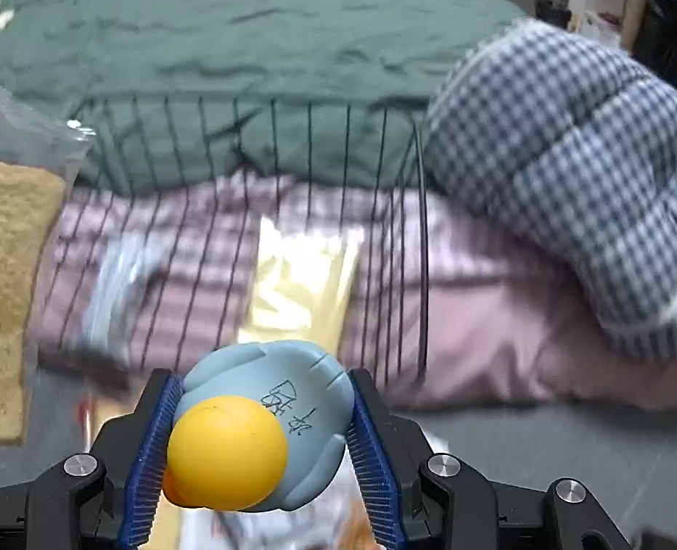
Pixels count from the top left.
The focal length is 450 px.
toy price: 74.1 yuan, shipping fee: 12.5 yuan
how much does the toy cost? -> the toy costs 74.1 yuan.
How far apart, point to point, are the point at (184, 519) and the checked blue pillow at (597, 199)? Round it. Reply in plain English. -> The vector from the point at (184, 519) to the checked blue pillow at (597, 199) has a length of 0.38 metres.
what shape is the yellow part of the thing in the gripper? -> round, like a ball
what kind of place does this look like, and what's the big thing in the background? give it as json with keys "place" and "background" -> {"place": "bedroom or similar indoor room", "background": "bed with green and pink bedding"}
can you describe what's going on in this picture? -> a gripper with blue ridged pads is holding a light blue toy-like thing with a yellow ball-shaped part. behind it there's a black wire rack or basket and some plastic packets. further back is a bed with green and pink covers and a checked pillow or cushion.
